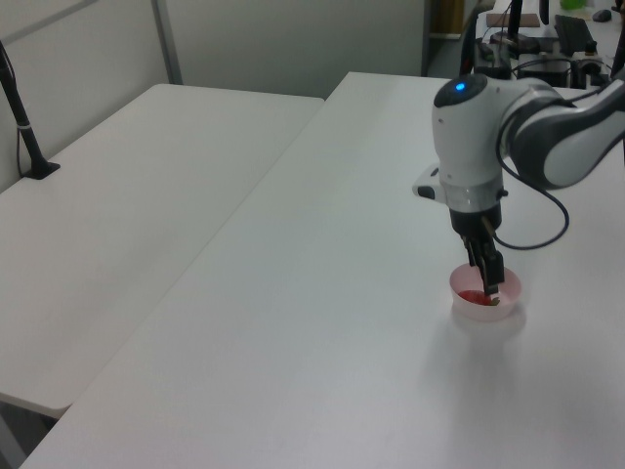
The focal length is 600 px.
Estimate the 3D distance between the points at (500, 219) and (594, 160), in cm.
19.2
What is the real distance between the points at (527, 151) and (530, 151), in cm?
0.4
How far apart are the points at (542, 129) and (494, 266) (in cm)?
24.1
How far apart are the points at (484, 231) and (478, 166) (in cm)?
11.8
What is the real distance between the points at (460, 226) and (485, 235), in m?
0.040
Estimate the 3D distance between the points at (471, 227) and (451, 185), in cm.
8.1
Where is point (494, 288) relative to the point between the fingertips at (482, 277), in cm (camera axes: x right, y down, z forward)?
0.4, 1.3, -5.0
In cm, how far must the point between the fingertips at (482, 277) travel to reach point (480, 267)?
7.4
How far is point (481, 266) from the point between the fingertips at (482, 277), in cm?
7.4
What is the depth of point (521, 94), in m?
0.774
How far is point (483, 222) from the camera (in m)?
0.867
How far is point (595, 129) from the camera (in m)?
0.698
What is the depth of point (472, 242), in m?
0.916
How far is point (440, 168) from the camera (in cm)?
84.4
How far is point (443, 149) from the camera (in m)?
0.801
